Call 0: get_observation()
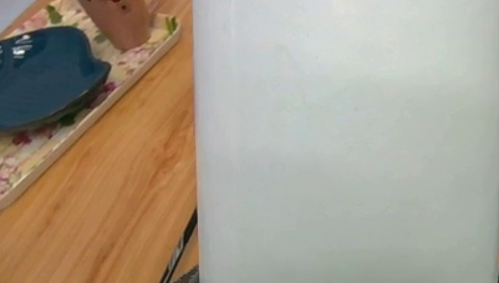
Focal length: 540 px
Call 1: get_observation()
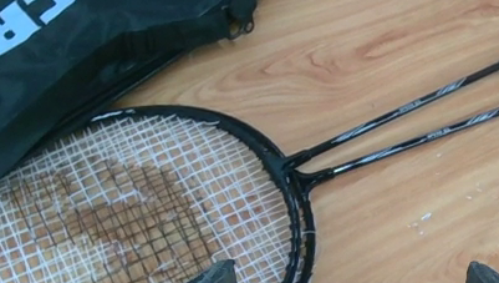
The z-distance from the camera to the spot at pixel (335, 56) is 44 cm.
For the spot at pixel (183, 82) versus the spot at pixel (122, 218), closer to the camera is the spot at pixel (122, 218).
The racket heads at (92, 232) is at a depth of 36 cm.
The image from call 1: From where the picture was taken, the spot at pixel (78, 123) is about 39 cm away.
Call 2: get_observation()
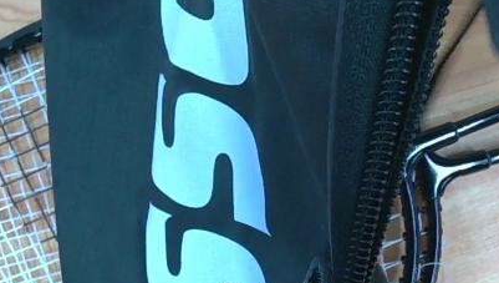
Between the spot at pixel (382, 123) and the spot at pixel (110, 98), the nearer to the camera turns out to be the spot at pixel (382, 123).
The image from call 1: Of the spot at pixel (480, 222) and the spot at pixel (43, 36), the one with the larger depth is the spot at pixel (43, 36).
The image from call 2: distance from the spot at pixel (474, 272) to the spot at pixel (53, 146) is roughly 19 cm
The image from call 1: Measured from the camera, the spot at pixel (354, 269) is 35 cm away.
